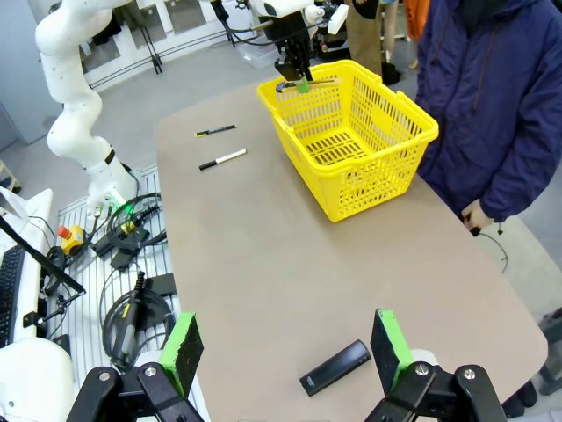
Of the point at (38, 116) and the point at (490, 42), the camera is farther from the point at (38, 116).
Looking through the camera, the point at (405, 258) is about 576 mm away.
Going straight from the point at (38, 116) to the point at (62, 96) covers 3785 mm.
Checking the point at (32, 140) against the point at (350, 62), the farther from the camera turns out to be the point at (32, 140).
